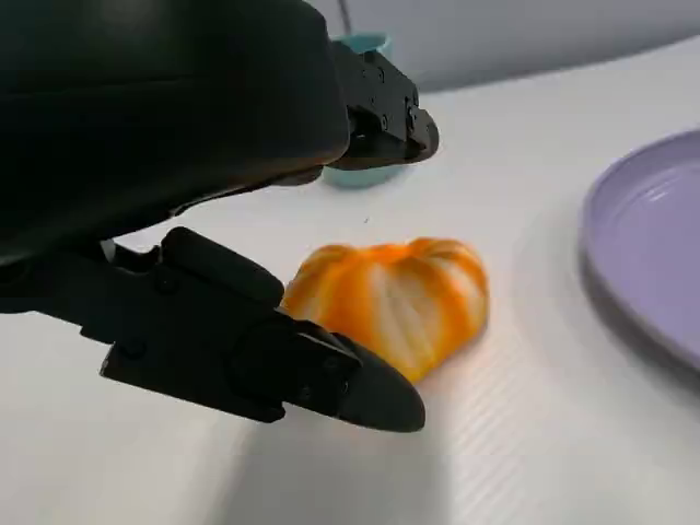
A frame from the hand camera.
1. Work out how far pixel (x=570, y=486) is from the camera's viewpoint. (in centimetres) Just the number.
15.9
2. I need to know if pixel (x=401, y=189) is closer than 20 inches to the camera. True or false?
true
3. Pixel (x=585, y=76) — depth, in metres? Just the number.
0.401
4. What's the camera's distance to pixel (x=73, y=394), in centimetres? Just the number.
26.4
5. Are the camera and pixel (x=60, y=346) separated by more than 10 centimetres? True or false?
true
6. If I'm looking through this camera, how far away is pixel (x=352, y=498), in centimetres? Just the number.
17.7
